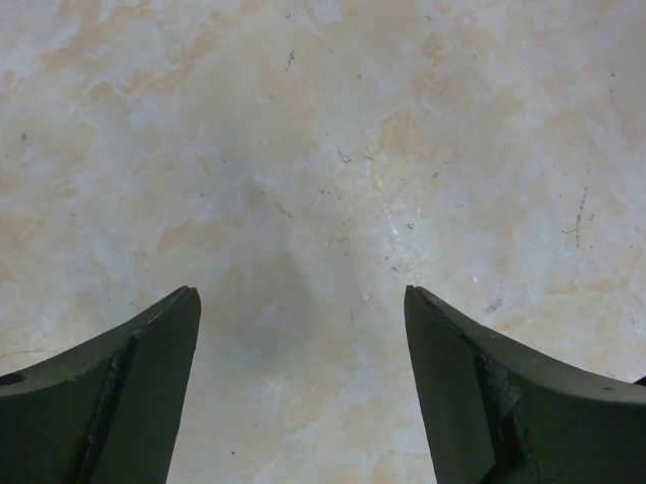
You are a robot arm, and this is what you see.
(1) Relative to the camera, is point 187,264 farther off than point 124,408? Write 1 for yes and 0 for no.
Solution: 1
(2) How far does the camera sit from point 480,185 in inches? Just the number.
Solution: 8.8
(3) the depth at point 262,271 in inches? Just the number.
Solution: 7.9
